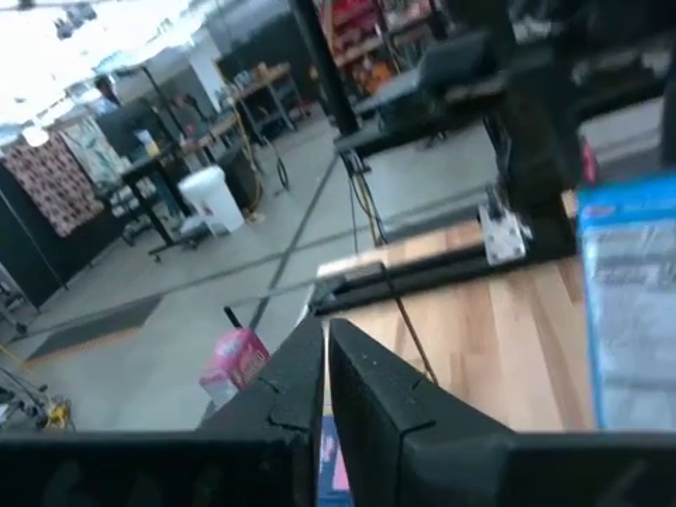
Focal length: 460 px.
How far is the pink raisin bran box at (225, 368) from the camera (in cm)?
48.5
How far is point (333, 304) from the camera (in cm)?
75.9
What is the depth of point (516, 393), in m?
0.469
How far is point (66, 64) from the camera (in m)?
5.017
